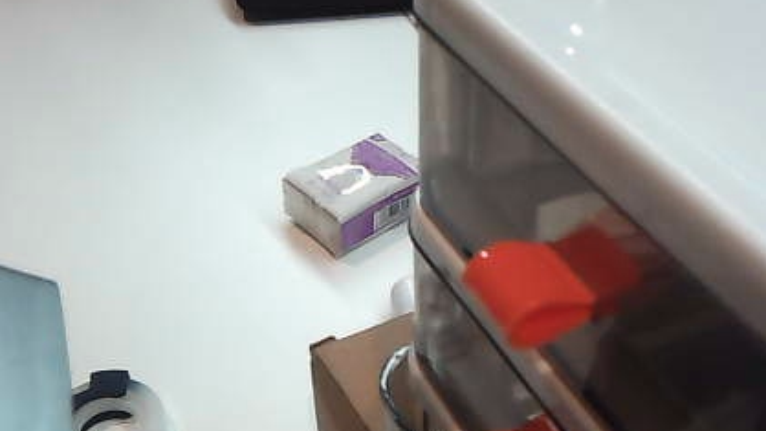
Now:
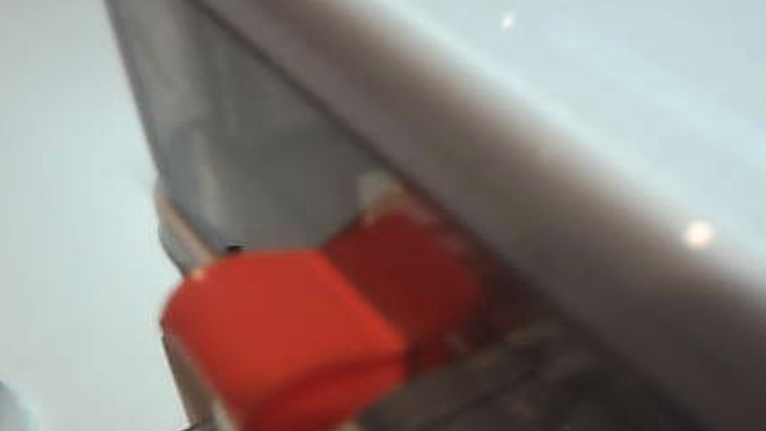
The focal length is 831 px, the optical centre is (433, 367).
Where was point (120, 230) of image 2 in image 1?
[243, 261]
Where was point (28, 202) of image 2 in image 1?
[164, 232]
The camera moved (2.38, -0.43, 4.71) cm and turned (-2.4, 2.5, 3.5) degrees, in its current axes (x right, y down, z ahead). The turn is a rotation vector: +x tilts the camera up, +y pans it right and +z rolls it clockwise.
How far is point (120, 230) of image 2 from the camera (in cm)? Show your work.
In image 1: (243, 261)
Lens distortion: small
Without the rotation = (243, 261) rotated by (2.4, -2.5, -3.5) degrees = (196, 237)
Shift in x = 196 - 120 = 76 px
Pixels from centre = 196 - 433 = -237 px
Depth = (focal length × move right - pixels from centre × move ahead) / shift = (831 × 2.38 - (-237) × 4.71) / 76 = (1977.78 - (-1116.27)) / 76 = 3094.05 / 76 = 40.7 cm
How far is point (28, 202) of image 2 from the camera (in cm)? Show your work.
In image 1: (164, 232)
Lens distortion: small
Without the rotation = (164, 232) rotated by (2.4, -2.5, -3.5) degrees = (112, 212)
Shift in x = 112 - 28 = 84 px
Pixels from centre = 112 - 433 = -321 px
Depth = (focal length × move right - pixels from centre × move ahead) / shift = (831 × 2.38 - (-321) × 4.71) / 84 = (1977.78 - (-1511.91)) / 84 = 3489.69 / 84 = 41.5 cm
